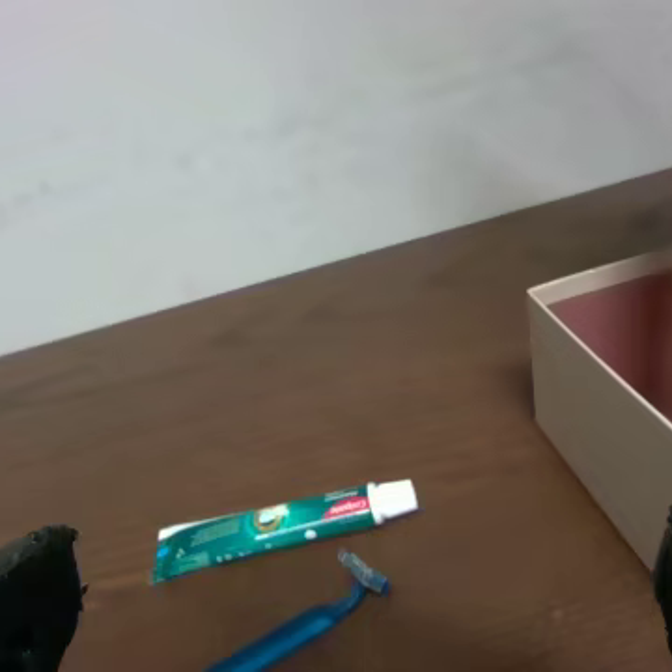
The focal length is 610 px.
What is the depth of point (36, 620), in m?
0.08
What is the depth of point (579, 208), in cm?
61.6
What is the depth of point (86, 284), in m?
0.58
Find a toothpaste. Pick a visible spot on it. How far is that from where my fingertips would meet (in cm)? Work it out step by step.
Where the fingertips would meet: at (349, 551), depth ≈ 9.5 cm
Toothpaste: at (211, 542), depth ≈ 32.1 cm
Ahead = object depth - fingertip depth = 32.1 - 9.5 = 22.6 cm
Right of the fingertips ≈ -7.5 cm
Down from the fingertips ≈ 7.5 cm
Distance = √(ahead² + right² + down²) = √(22.6² + (-7.5)² + 7.5²) = 25.0 cm
